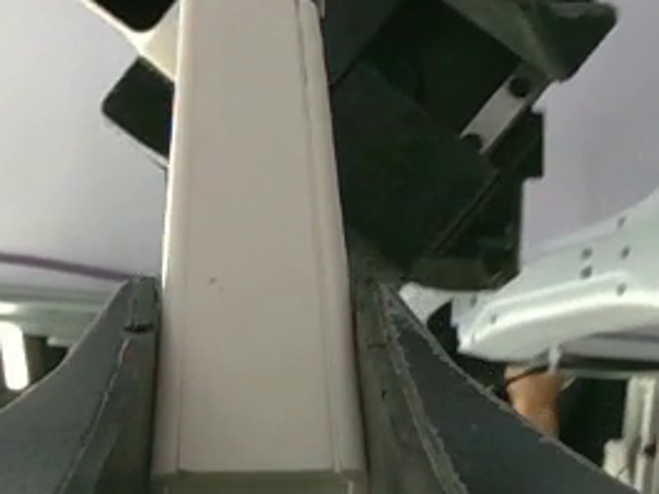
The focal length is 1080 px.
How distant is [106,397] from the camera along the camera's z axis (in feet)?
0.33

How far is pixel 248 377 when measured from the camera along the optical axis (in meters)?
0.13

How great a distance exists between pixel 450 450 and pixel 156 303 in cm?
5.2

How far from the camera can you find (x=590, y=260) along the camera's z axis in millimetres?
555

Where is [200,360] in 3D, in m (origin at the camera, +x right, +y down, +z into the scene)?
(-0.015, 0.013, 0.128)

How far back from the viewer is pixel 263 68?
0.17 m

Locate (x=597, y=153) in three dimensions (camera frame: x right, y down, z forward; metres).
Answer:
(0.198, -0.070, 0.807)

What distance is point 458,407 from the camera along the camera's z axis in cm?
9.8

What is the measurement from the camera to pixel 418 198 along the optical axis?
11.47 inches

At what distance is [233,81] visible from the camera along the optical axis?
0.552ft

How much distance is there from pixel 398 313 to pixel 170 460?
1.22 inches

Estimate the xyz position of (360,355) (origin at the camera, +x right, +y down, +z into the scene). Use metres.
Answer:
(0.003, 0.012, 0.118)

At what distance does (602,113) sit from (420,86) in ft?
1.69

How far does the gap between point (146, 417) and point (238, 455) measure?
0.050ft

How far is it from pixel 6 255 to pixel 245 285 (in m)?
0.84

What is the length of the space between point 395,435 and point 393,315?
0.03m

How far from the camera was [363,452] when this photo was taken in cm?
12.0

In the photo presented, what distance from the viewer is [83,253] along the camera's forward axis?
36.04 inches
